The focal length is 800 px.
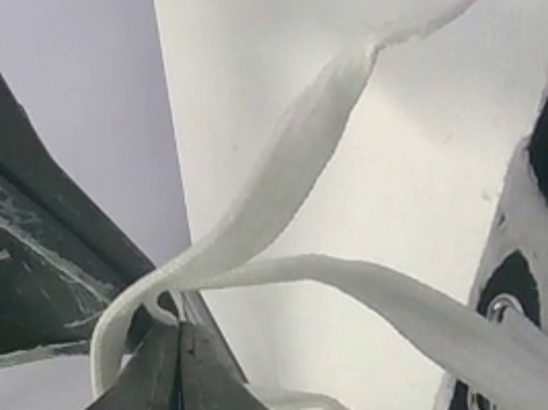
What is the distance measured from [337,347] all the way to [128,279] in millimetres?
257

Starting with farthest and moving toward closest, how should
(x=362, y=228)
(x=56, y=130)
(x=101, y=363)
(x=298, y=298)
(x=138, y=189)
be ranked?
(x=138, y=189) > (x=56, y=130) > (x=298, y=298) > (x=362, y=228) > (x=101, y=363)

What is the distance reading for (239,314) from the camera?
0.597 metres

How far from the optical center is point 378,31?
0.260 meters

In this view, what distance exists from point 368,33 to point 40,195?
15.1cm

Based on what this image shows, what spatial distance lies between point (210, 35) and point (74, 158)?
28.8 cm

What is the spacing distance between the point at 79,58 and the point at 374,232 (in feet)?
1.453

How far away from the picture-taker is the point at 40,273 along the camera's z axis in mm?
157

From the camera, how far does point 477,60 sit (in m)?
0.220

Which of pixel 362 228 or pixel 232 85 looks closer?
pixel 362 228

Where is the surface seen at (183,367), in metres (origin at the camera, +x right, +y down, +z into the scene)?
(-0.014, 0.024, 0.118)

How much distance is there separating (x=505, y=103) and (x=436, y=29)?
0.034 meters

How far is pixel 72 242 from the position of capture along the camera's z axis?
14.9cm

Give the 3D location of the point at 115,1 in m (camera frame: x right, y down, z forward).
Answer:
(-0.134, -0.171, 0.672)

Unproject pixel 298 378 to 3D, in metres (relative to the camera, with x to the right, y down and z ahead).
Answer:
(0.014, 0.104, 0.479)

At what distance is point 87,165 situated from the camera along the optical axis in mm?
729

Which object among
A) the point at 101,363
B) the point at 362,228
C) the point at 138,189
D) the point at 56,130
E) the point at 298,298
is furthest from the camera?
the point at 138,189

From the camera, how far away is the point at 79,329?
6.07 inches

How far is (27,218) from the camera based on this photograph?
15.1 cm

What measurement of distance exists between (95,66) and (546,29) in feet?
1.812

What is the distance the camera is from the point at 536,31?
0.194 meters

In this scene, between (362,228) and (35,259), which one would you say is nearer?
(35,259)
